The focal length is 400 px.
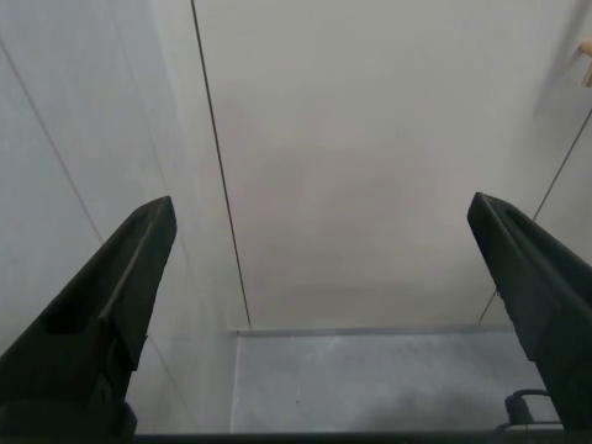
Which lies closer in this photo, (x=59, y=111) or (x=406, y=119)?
(x=59, y=111)

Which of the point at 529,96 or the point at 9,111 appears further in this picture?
the point at 529,96

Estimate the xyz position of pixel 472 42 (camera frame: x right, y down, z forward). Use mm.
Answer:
(162, -164, 367)

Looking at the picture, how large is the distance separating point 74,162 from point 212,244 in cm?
35.1

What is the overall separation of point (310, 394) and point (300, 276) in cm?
24.4

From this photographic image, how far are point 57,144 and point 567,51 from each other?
0.430m

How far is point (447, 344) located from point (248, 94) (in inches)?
24.29

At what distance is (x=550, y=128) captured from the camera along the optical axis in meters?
0.429

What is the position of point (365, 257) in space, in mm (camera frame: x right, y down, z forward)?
(100, 51, 579)

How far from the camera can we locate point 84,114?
224mm

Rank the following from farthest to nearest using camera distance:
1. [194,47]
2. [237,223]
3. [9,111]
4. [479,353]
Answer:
[479,353]
[237,223]
[194,47]
[9,111]

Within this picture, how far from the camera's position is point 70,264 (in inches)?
8.09

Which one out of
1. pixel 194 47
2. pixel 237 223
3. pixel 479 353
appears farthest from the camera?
pixel 479 353

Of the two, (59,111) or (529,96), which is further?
(529,96)

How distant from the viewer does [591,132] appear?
428 millimetres

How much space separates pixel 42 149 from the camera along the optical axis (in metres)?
0.185

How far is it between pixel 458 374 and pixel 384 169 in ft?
1.553

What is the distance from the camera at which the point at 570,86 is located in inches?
15.70

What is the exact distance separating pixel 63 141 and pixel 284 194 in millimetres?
311

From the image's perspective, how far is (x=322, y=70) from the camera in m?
0.387

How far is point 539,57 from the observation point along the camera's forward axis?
378 millimetres

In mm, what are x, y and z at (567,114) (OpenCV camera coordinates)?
(283, -113, 417)

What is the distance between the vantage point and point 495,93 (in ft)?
1.321
